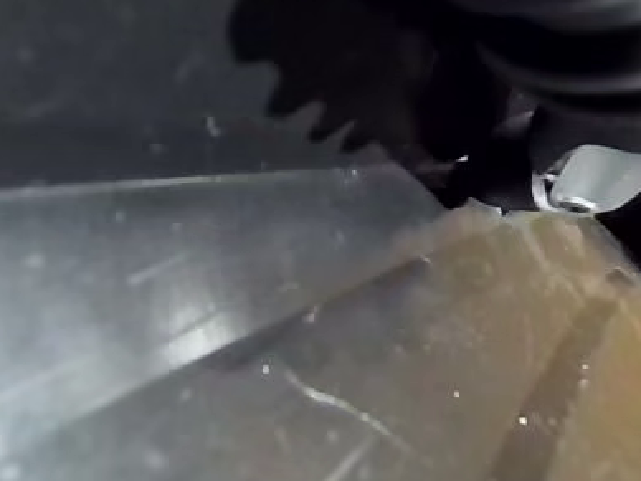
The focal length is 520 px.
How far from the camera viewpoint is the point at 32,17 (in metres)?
0.06

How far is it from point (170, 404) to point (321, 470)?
0.02m

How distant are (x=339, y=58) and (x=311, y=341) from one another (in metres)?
0.05

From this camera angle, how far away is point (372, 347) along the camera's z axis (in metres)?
0.09

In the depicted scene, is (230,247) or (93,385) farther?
(230,247)

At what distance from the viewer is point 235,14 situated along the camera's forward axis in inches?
2.92

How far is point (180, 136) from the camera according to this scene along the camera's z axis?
0.08m

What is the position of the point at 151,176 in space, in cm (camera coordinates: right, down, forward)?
(-2.8, -1.1, 8.4)

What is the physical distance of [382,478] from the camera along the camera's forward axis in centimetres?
8.1

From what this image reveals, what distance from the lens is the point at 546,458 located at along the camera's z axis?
4.25 inches

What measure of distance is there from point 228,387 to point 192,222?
28 mm

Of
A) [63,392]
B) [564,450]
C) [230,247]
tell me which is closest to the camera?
[63,392]

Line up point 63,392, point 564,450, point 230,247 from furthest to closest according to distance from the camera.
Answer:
point 564,450, point 230,247, point 63,392

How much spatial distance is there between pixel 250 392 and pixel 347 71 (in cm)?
6.0

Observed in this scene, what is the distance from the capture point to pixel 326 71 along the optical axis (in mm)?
93

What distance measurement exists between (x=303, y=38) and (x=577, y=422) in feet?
0.34

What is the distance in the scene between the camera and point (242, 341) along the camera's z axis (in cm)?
7.9

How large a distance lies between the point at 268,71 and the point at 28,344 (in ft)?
0.18

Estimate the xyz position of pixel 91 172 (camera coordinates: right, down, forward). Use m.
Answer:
(-0.035, -0.010, 0.077)

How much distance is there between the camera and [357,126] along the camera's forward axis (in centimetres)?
10.7

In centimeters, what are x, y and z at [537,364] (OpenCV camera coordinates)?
(5.0, 2.9, 12.5)

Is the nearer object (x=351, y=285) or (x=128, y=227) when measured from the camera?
(x=128, y=227)
